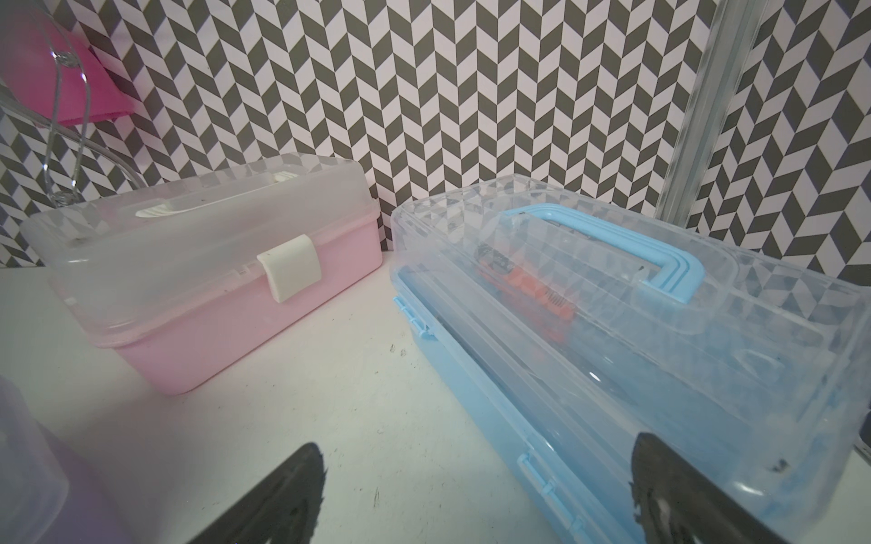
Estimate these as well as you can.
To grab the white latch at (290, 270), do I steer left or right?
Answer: left
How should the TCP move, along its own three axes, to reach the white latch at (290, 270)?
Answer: left by 16.6cm, down by 4.6cm, forward by 22.2cm
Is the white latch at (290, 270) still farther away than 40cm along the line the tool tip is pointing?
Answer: nope
